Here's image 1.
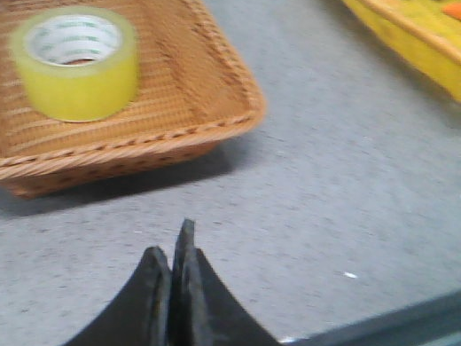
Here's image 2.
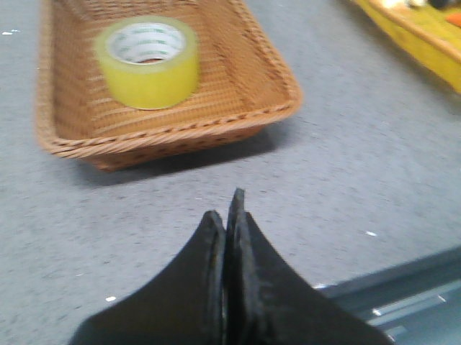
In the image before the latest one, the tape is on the left.
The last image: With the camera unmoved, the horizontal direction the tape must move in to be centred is right.
